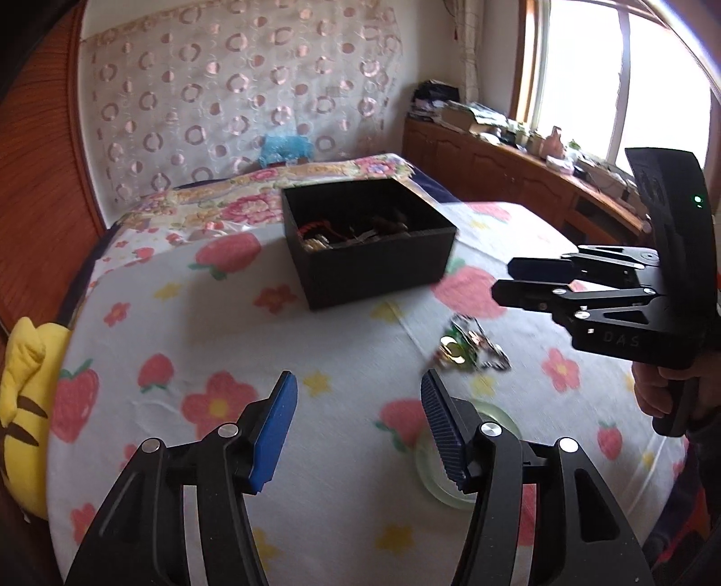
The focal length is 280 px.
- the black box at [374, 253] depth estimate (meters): 0.19
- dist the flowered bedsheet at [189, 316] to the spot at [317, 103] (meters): 2.01
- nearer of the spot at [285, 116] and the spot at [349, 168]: spot at [349, 168]
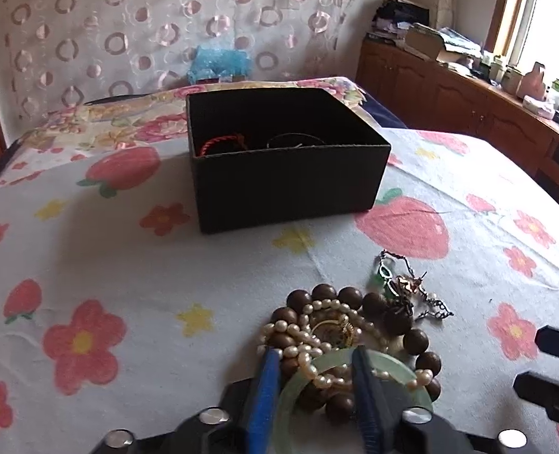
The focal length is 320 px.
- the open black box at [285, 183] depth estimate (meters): 0.19
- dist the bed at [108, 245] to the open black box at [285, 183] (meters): 0.12
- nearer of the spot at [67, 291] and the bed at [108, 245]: spot at [67, 291]
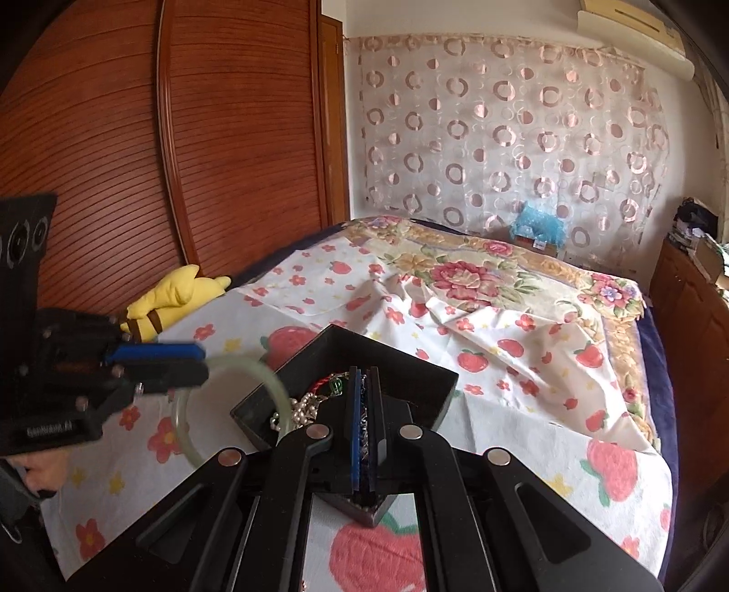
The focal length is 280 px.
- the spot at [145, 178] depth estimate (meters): 0.58
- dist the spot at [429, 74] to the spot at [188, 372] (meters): 2.11
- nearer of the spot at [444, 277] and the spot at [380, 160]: spot at [444, 277]
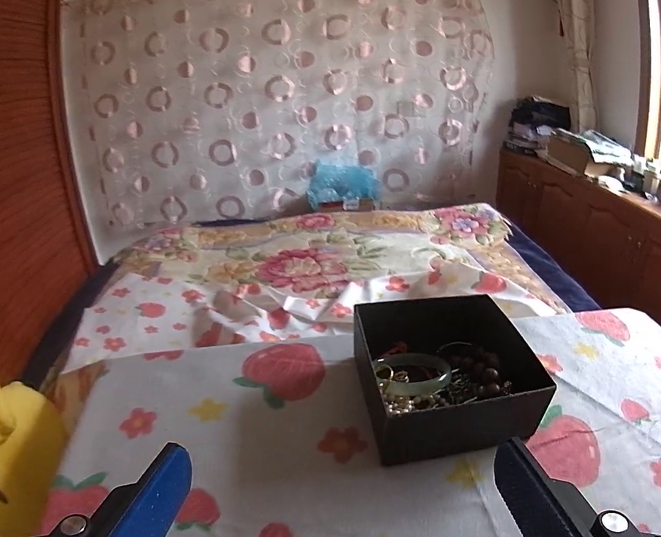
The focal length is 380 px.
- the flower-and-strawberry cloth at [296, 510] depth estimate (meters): 0.21
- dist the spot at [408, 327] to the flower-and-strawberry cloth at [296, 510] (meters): 0.19
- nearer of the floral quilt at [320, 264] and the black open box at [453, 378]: black open box
